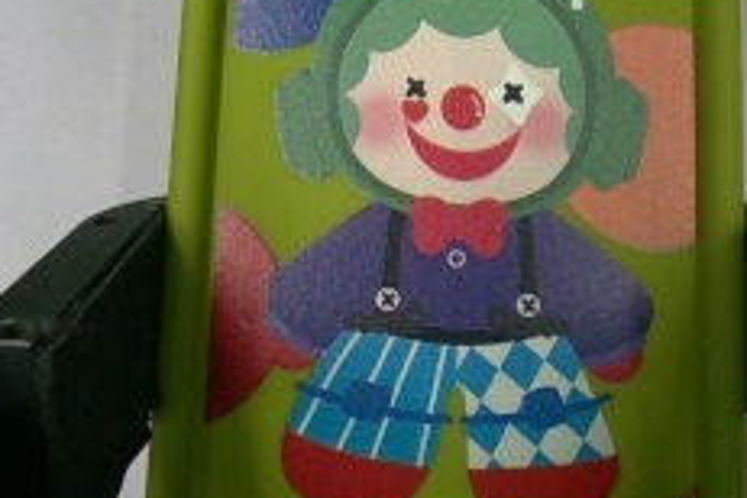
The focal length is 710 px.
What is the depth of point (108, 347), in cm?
7.0
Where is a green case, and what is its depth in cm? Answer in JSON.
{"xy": [454, 402], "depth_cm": 8.2}
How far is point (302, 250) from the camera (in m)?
0.08
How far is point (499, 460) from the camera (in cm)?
8.1
